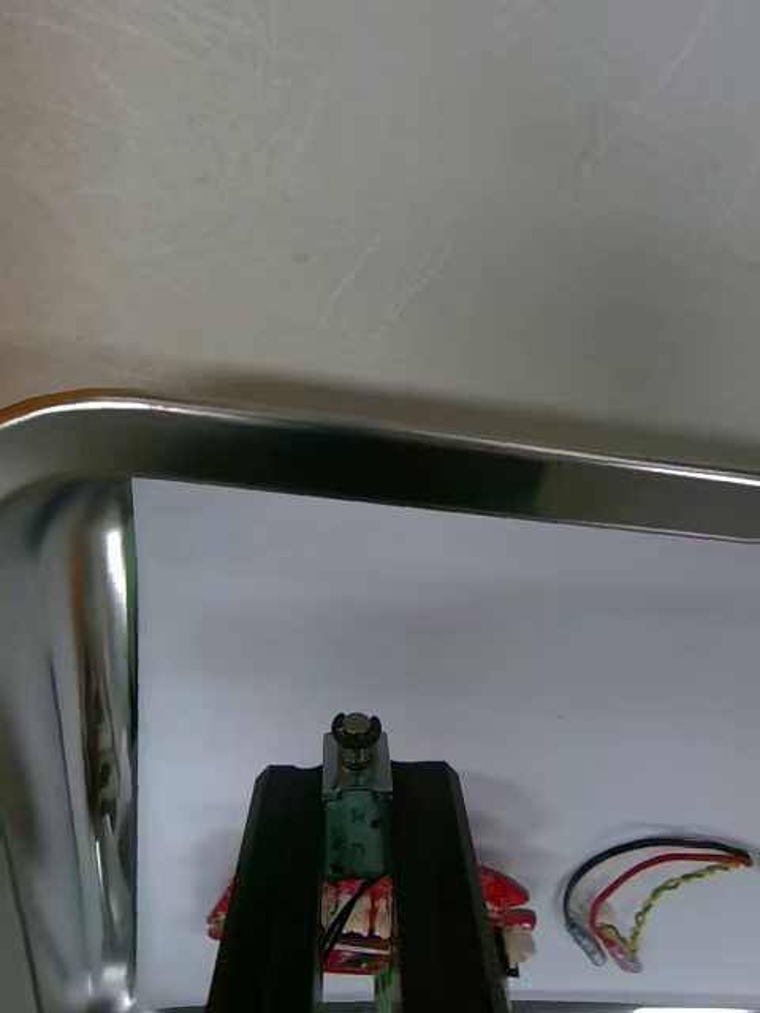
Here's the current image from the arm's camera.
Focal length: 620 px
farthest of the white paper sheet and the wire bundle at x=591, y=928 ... wire bundle
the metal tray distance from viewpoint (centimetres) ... 11.5
